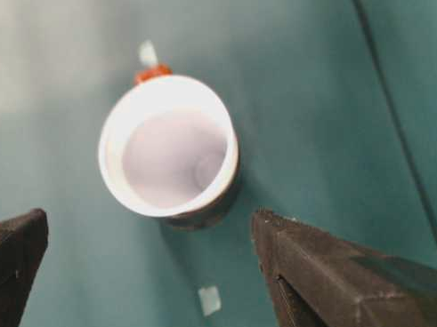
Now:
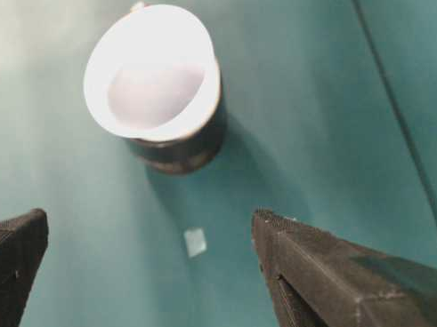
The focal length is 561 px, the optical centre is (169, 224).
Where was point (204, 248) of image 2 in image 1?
[219, 306]
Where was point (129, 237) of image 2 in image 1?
[143, 293]
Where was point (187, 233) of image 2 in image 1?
[201, 290]
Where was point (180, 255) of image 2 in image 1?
[194, 312]
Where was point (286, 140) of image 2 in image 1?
[301, 196]
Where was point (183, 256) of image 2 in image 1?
[198, 313]
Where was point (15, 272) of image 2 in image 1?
on the gripper
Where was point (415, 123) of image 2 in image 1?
[430, 181]
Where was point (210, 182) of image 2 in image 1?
[224, 238]
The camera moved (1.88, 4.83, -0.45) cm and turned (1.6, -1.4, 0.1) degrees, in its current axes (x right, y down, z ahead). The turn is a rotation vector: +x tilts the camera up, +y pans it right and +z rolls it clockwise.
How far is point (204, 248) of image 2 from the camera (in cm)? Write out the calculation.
Same point in image 1: (219, 306)
Lens distortion: small
Without the rotation = (219, 306) rotated by (-1.6, 1.4, -0.1) degrees = (233, 322)
Parallax in y = 322 − 248 = 74 px
Pixels from centre = 322 − 224 = 98 px
Depth = (focal length × move down − pixels from centre × move ahead) / parallax = (561 × 4.83 − 98 × (-0.45)) / 74 = (2709.63 − (-44.1)) / 74 = 2753.73 / 74 = 37.2 cm
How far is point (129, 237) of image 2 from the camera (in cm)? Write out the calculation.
Same point in image 1: (143, 293)
Lens distortion: small
Without the rotation = (143, 293) rotated by (-1.6, 1.4, -0.1) degrees = (157, 309)
Parallax in y = 309 − 237 = 72 px
Pixels from centre = 309 − 224 = 85 px
Depth = (focal length × move down − pixels from centre × move ahead) / parallax = (561 × 4.83 − 85 × (-0.45)) / 72 = (2709.63 − (-38.25)) / 72 = 2747.88 / 72 = 38.2 cm
